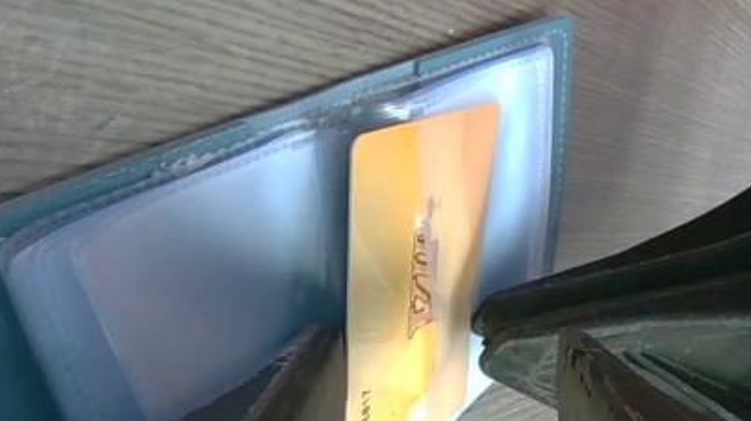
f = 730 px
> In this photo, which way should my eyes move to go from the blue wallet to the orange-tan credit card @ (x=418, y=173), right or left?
right
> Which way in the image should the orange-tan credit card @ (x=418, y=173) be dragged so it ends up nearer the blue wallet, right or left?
left
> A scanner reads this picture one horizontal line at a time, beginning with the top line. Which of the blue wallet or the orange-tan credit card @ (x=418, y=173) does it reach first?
the orange-tan credit card
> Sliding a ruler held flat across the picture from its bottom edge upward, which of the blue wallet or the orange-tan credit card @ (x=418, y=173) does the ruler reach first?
the blue wallet
